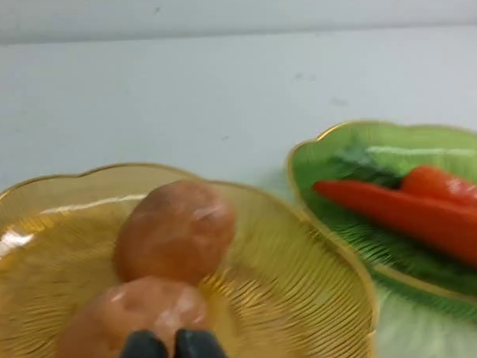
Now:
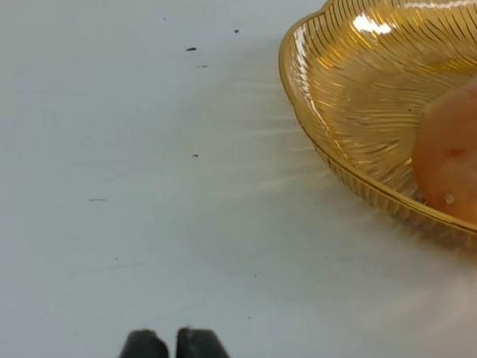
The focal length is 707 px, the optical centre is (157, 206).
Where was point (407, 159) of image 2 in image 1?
[58, 356]
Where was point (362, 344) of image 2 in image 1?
out of view
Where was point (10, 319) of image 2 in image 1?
out of view
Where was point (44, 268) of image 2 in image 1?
out of view
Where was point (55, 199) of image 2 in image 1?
out of view
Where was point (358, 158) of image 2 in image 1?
out of view
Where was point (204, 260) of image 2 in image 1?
out of view
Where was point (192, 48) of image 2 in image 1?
out of view
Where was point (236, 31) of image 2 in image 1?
out of view
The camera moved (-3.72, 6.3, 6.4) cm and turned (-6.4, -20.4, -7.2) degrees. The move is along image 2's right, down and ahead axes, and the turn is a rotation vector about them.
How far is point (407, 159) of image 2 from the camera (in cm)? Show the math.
In image 1: (58, 356)
Lens distortion: small
With the camera's turn undone = (58, 356) rotated by (6.4, 20.4, 7.2) degrees = (299, 278)
Shift in y = 278 - 159 = 119 px
Pixels from centre = 278 - 206 = 72 px
Depth = (focal length × move down - pixels from centre × move ahead) / shift = (707 × 6.3 - 72 × 6.4) / 119 = (4454.1 - 460.8) / 119 = 3993.3 / 119 = 33.6 cm
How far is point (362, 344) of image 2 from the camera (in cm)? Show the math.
In image 1: out of view, so can't triangulate
Estimated depth ≈ 26.9 cm
